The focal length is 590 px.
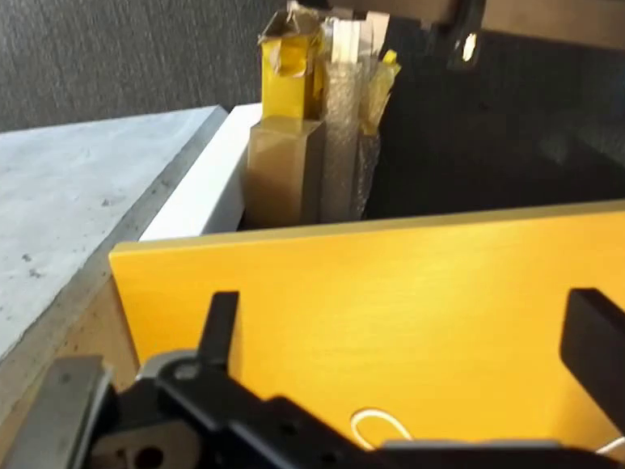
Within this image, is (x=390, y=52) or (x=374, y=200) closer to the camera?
(x=390, y=52)

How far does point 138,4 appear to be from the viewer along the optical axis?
124.0 cm

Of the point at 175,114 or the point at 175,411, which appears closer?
the point at 175,411

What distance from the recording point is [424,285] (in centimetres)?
60.5

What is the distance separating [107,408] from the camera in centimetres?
10.4

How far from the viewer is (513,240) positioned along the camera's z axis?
0.581 meters

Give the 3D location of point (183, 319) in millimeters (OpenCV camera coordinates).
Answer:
(-141, 93, 642)

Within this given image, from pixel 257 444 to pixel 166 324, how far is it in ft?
1.918

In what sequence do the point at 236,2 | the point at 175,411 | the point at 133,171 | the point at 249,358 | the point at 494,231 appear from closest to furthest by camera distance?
the point at 175,411 < the point at 494,231 < the point at 249,358 < the point at 133,171 < the point at 236,2

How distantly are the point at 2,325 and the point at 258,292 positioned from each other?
0.241 metres

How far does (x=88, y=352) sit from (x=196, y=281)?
0.126 meters

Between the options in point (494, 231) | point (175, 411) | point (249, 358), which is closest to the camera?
point (175, 411)

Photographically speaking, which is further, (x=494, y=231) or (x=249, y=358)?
(x=249, y=358)

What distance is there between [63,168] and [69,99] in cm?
40.8

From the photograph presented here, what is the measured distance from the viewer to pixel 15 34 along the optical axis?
50.34 inches

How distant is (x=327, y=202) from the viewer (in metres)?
1.005

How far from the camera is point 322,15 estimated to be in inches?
36.47

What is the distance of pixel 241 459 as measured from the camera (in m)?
0.090

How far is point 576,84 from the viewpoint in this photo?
124.8 cm

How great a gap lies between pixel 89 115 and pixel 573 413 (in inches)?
45.37

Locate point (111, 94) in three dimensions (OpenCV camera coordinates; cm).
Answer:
(-44.8, -31.2, 132.0)

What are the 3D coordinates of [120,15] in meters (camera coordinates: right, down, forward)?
(-0.402, -0.458, 1.251)

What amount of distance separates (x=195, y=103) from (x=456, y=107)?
1.867 ft
